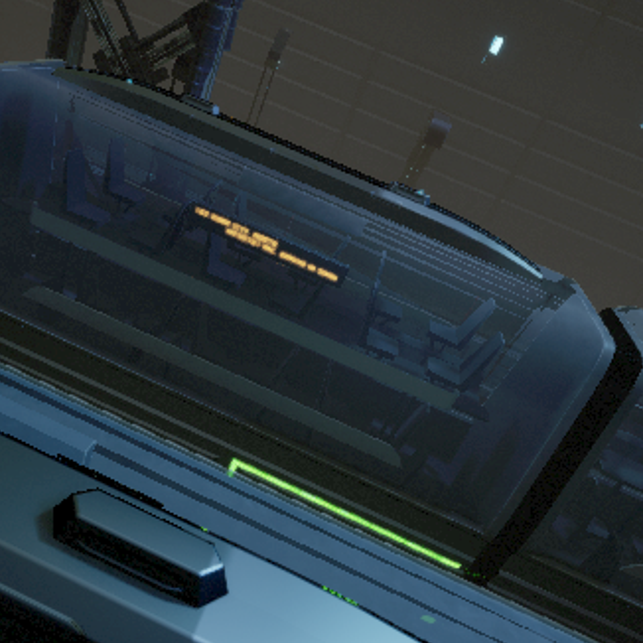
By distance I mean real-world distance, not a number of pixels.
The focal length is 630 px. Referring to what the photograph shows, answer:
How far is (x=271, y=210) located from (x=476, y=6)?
9.05 metres

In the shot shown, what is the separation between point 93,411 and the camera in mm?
8170

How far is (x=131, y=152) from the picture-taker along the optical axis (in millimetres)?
22761

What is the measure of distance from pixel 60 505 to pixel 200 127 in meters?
6.65

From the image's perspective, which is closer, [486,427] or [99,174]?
[486,427]

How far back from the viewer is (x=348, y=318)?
9081 mm

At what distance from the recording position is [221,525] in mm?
8797

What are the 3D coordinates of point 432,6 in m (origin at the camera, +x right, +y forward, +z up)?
(3.38, 22.13, 10.07)

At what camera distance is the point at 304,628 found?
1.74 metres

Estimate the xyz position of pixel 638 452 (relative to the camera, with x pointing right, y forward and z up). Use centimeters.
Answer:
(423, 916, -184)

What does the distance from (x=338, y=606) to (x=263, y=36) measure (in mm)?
23738

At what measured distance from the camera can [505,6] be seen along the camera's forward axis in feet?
71.2

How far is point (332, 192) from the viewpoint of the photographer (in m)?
7.72

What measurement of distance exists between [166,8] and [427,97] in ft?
31.8

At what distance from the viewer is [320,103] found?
23435 mm

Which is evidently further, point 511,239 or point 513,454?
point 511,239

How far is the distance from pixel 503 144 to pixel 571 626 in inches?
711

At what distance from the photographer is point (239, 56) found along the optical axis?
23.4 metres

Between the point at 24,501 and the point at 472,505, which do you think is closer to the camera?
the point at 24,501

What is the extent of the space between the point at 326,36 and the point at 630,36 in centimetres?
931

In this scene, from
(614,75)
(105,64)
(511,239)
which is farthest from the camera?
(511,239)

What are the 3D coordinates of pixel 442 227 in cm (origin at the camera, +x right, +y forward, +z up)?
(134, 773, 105)

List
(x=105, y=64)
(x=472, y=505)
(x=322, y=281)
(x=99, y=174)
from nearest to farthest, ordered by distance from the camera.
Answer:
1. (x=322, y=281)
2. (x=472, y=505)
3. (x=105, y=64)
4. (x=99, y=174)
